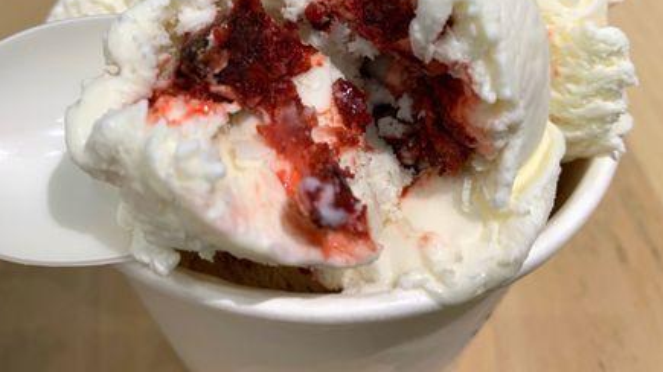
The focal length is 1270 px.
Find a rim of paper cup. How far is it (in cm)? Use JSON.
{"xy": [372, 302], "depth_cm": 21.3}
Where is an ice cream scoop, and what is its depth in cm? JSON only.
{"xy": [351, 48], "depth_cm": 24.0}
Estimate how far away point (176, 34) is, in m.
0.22
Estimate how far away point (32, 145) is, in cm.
24.4
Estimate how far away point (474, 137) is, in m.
0.22
